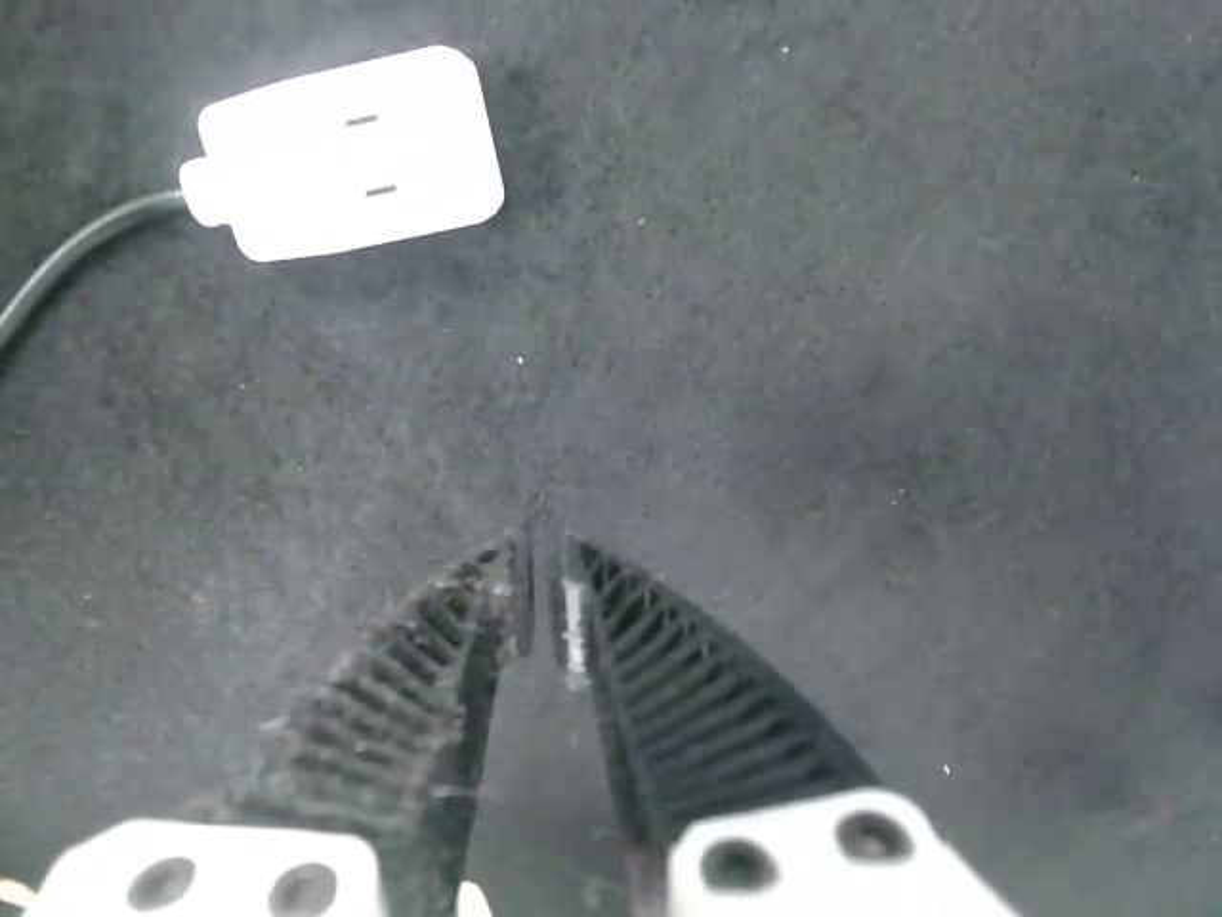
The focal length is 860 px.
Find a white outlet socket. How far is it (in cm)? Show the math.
Location: (346, 151)
Edge pixels: (185, 196), (489, 127)
Size in the image = sqrt((489 - 185)^2 + (196 - 127)^2) = 312 px
Physical size ≈ 5.8 cm
Distance from the camera = focal length * physical size / size in the image = 860 * 5.8 / 312 = 16.0 cm
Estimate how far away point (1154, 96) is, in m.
0.180
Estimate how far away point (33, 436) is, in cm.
18.2
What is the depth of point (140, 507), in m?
0.188
